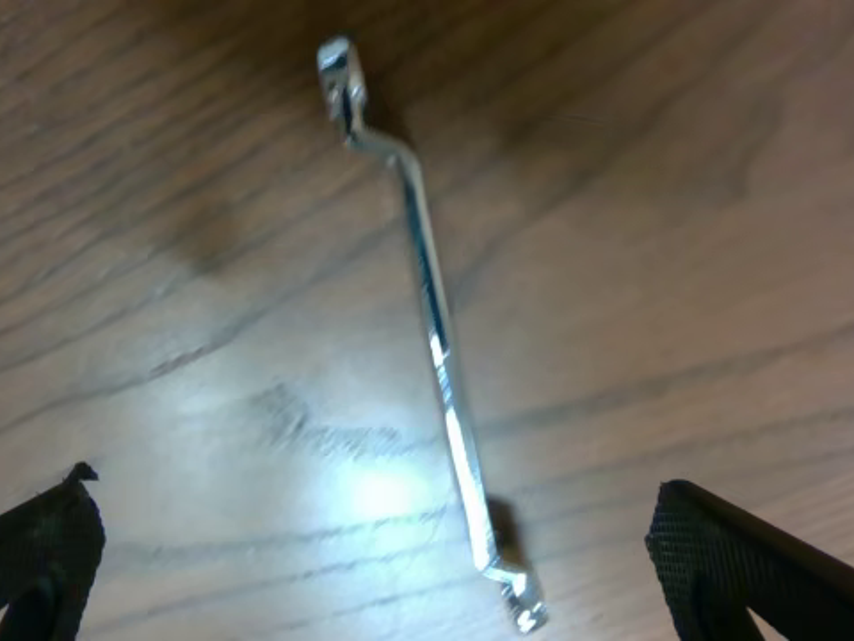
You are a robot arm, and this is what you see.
Question for the scene: gripper goes 0.15 metres ahead in its facing direction — is the silver wrench seen at (342,73) still beyond it? (yes/no)
Answer: No
Could you tell me the side and height adjustment to line the gripper up with the silver wrench seen at (342,73)? No need to be exact. Tell me briefly.
Answer: 0.01 metres to the left and 0.07 metres up.
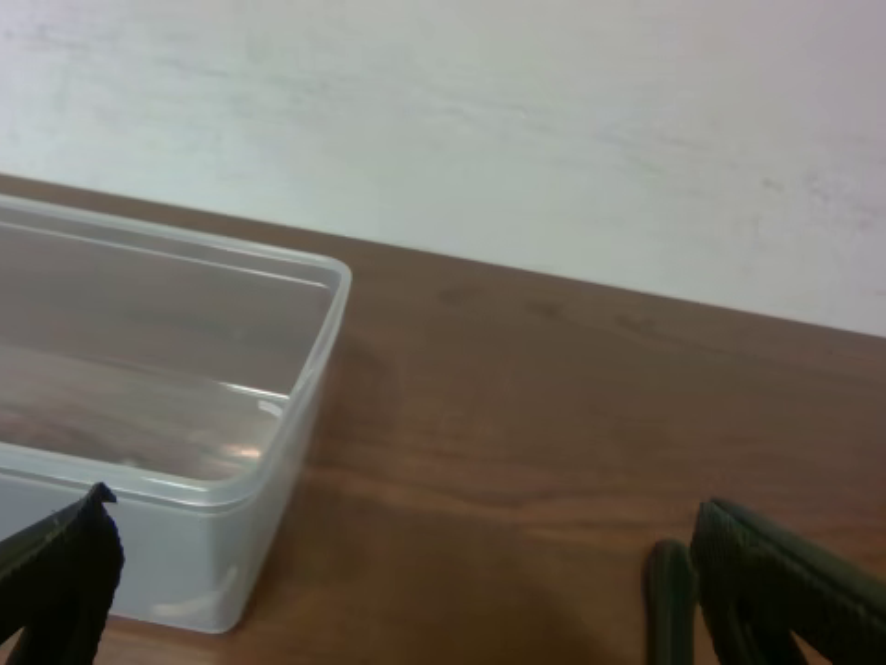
Question for the scene: gripper goes 0.19 metres ahead in its facing direction — is the container seen at (61,348) still beyond it? (yes/no)
Answer: Yes
